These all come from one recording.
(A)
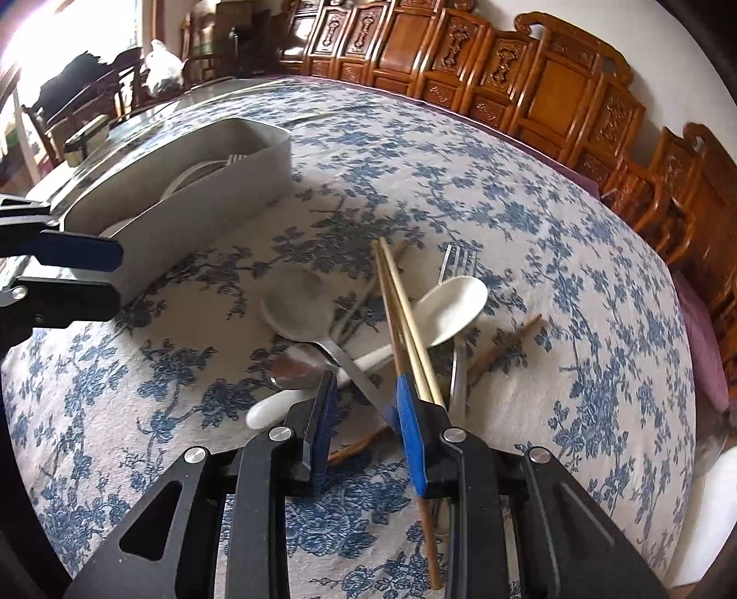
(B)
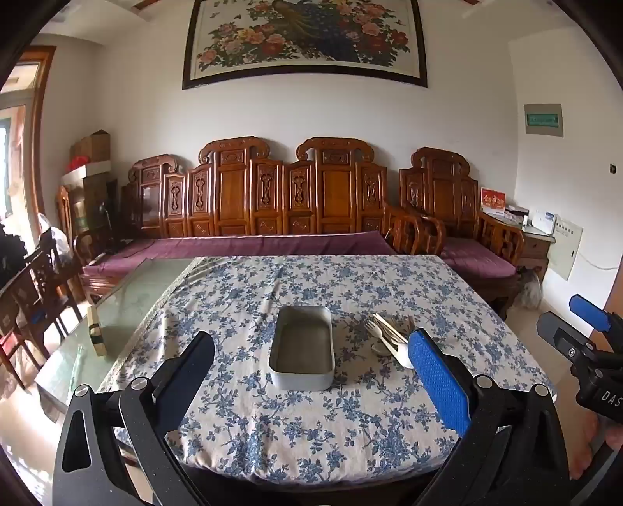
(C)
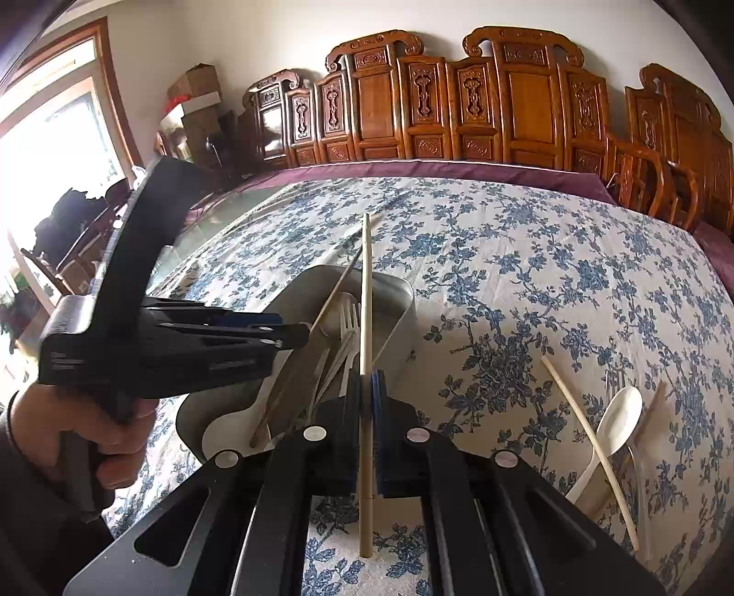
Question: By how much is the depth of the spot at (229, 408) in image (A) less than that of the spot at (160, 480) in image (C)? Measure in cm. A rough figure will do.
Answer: 5 centimeters

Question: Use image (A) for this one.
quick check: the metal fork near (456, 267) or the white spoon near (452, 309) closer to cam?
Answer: the white spoon

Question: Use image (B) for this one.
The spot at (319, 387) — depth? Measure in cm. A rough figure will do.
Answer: about 40 centimeters

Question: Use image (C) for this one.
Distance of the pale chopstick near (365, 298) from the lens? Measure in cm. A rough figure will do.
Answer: about 16 centimeters

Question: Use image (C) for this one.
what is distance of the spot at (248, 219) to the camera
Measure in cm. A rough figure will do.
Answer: about 60 centimeters

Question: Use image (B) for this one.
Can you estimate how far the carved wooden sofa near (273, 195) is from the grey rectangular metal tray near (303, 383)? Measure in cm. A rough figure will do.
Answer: about 135 centimeters

